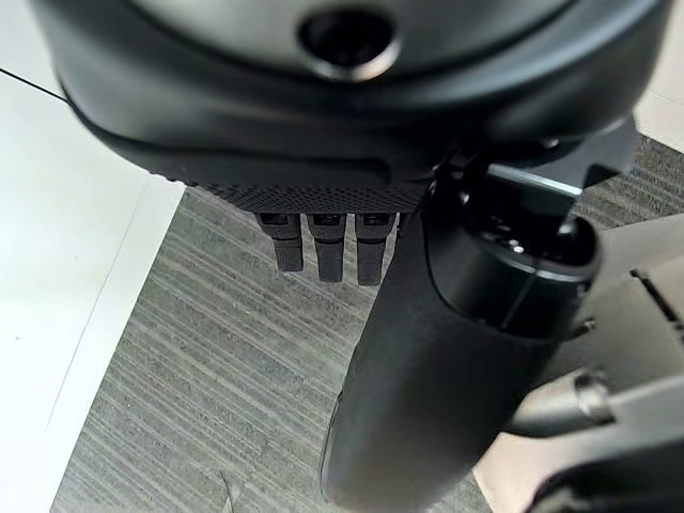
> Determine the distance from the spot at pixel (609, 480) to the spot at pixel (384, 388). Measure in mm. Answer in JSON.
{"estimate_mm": 47}
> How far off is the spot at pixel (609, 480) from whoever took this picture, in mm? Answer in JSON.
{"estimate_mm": 63}
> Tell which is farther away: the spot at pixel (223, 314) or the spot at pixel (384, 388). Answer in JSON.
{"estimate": "spot at pixel (223, 314)"}
